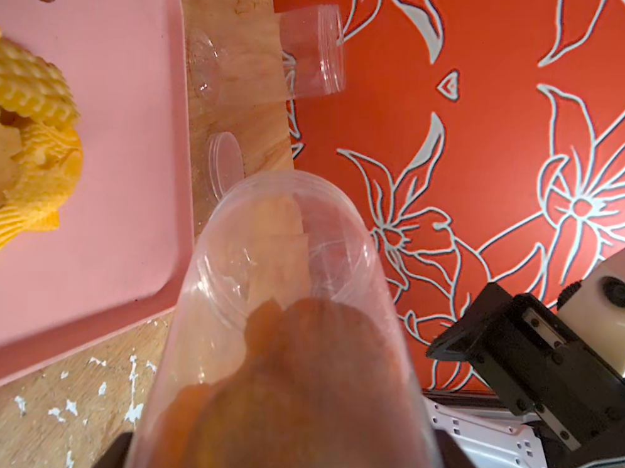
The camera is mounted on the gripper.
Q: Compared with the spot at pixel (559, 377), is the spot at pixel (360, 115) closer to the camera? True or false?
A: False.
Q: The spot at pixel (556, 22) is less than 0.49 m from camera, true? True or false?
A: False.
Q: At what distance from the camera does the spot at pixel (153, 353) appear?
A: About 0.262 m.
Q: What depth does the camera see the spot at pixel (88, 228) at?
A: About 0.203 m.
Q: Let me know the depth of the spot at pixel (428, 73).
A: About 0.689 m.
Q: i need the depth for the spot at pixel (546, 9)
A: About 0.633 m.
